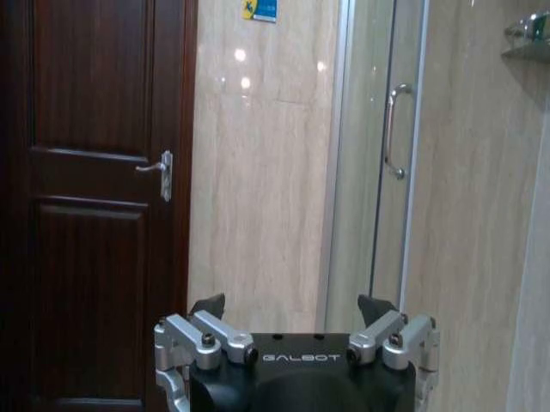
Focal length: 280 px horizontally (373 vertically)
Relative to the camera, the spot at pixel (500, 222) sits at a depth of 117.9 centimeters.
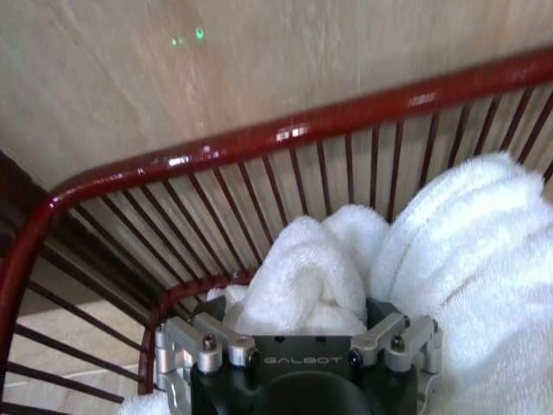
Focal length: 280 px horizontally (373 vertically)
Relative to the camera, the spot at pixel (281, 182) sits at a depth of 22.4 centimeters.
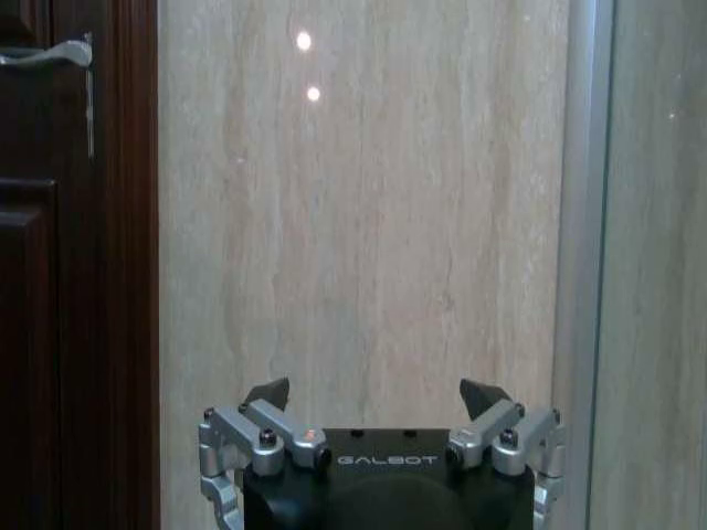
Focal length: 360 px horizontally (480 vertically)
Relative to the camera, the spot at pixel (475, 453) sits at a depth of 12.7 centimeters.
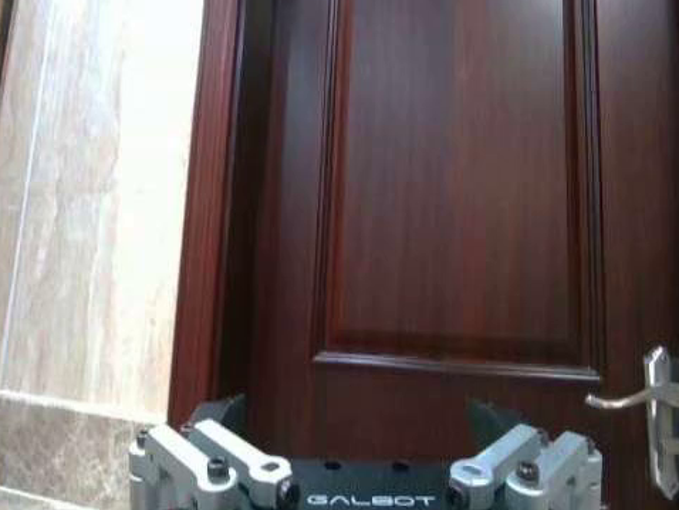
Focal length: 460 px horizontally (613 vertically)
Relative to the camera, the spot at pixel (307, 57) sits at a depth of 88.1 centimeters.
